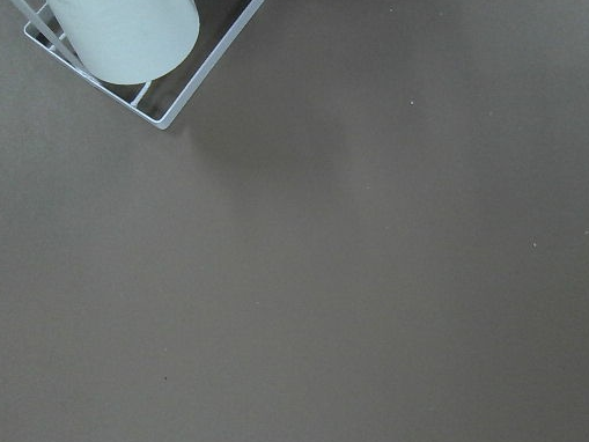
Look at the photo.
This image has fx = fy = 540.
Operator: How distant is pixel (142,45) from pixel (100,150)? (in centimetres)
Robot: approx. 13.2 cm
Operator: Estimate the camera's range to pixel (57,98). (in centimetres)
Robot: approx. 43.2 cm
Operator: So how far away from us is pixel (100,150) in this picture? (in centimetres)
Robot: approx. 42.2 cm
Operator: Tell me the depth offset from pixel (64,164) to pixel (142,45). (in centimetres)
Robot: approx. -10.7 cm
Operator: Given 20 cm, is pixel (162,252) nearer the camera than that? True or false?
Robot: false
